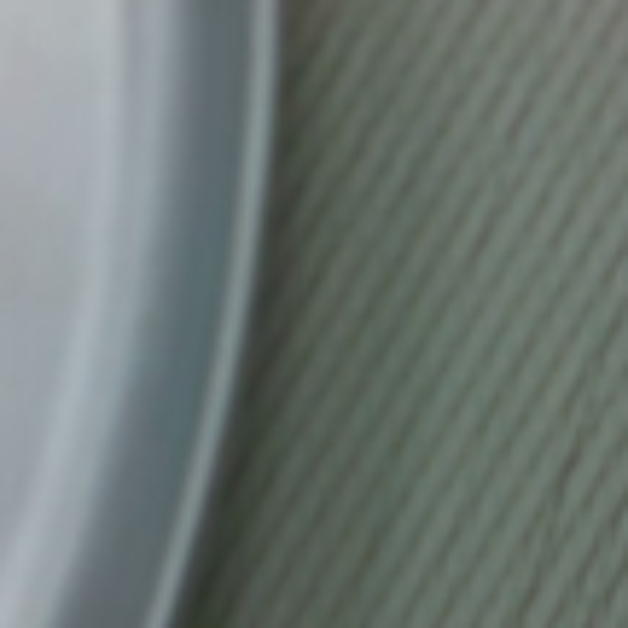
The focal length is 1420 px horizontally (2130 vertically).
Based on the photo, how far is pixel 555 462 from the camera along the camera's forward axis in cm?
12.6

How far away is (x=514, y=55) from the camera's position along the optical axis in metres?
0.13

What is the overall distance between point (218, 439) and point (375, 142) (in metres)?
0.02

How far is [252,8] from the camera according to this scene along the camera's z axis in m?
0.14

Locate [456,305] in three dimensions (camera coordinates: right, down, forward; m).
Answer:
(0.013, -0.001, 0.130)

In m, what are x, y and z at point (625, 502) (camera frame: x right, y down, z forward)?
(0.028, 0.011, 0.125)

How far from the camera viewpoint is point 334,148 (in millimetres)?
133

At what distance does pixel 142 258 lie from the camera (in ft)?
0.44

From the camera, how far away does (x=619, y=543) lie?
125 millimetres

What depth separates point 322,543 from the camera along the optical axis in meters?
0.13

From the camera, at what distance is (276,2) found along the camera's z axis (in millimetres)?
135

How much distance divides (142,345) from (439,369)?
0.03 m

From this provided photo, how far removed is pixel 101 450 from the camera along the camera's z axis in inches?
5.20

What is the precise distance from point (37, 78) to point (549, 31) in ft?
0.16

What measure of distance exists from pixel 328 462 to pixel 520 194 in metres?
0.02

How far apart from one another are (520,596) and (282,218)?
3.2cm

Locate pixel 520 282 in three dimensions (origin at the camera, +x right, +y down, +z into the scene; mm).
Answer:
(19, -2, 129)
